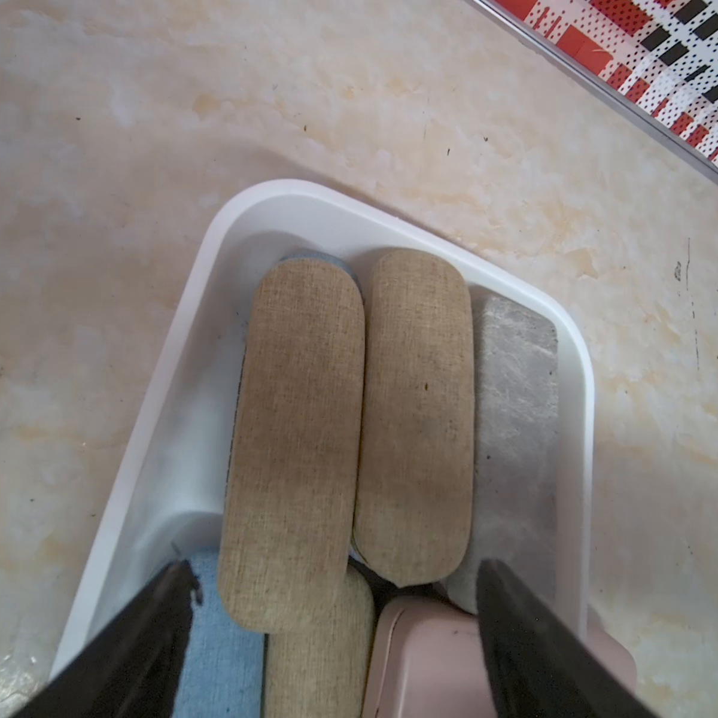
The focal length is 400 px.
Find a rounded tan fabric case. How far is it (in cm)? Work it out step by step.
Position in the image: (292, 474)
Edges: (232, 439), (357, 452)
Span in the image = √((357 − 232)² + (452 − 439)²) = 126 px
Actual span ≈ 5.7 cm
Depth = focal length × actual span / span in the image = 400 × 5.7 / 126 = 18.1 cm
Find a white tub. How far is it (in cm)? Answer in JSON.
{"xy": [164, 504], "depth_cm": 21.9}
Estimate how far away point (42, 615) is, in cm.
19.7
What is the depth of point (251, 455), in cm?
17.5
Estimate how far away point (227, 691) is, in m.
0.19
